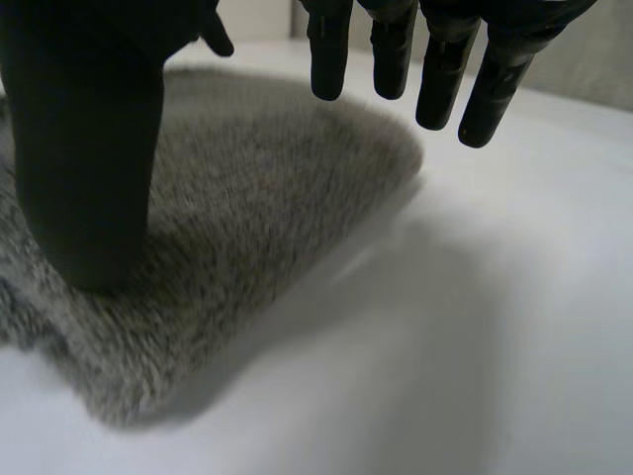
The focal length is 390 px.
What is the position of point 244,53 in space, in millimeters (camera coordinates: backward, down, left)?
(-683, -317, 120)

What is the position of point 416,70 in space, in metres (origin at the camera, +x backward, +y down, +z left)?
(-0.641, -0.270, -0.172)

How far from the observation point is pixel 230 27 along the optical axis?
74.7 cm

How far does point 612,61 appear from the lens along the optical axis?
488 millimetres

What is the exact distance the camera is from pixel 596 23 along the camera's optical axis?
486 mm

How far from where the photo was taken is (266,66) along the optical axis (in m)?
0.602

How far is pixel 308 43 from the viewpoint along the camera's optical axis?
2.652 feet

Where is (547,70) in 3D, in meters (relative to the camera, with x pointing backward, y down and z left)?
(-0.541, -0.229, -0.329)

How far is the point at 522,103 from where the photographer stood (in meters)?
0.503

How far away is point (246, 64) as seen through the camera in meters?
0.607

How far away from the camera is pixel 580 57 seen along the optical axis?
51.0cm

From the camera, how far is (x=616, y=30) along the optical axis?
1.560ft
